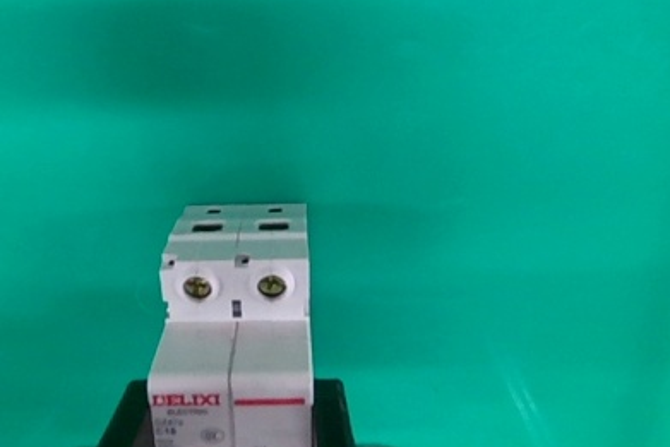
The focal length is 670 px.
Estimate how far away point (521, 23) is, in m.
0.176
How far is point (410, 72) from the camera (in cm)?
18.1
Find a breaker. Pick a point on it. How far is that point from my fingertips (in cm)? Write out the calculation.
Where the fingertips would meet: pixel (234, 415), depth ≈ 16.4 cm
Breaker: pixel (230, 377), depth ≈ 14.1 cm
Ahead = object depth − fingertip depth = 14.1 − 16.4 = -2.3 cm
Right of the fingertips ≈ 0.1 cm
Down from the fingertips ≈ -1.6 cm
Distance = √(ahead² + right² + down²) = √((-2.3)² + 0.1² + (-1.6)²) = 2.8 cm
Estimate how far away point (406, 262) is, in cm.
20.0
